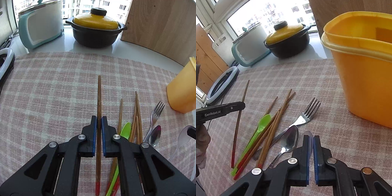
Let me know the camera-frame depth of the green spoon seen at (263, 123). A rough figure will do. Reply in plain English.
The z-distance from the camera to the green spoon seen at (263, 123) is 245 millimeters.

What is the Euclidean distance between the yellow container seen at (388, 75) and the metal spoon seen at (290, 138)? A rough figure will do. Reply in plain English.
Going straight from the yellow container seen at (388, 75) to the metal spoon seen at (290, 138) covers 178 millimeters.

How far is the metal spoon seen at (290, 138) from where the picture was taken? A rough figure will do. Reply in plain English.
The distance between the lens and the metal spoon seen at (290, 138) is 197 millimeters.

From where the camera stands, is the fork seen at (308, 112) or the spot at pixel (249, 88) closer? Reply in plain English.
Of the fork seen at (308, 112) and the spot at pixel (249, 88), the lower depth value goes to the fork seen at (308, 112).

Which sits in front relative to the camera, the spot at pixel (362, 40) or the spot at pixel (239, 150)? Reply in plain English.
Comparing the spot at pixel (362, 40) with the spot at pixel (239, 150), the nearer to the camera is the spot at pixel (362, 40).

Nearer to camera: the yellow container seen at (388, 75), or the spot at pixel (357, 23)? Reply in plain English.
Between the yellow container seen at (388, 75) and the spot at pixel (357, 23), the one closer to the camera is the yellow container seen at (388, 75).

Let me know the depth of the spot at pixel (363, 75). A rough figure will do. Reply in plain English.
The spot at pixel (363, 75) has a depth from the camera of 91 millimeters.

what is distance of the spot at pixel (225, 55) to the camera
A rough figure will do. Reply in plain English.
The estimated depth of the spot at pixel (225, 55) from the camera is 647 millimeters.

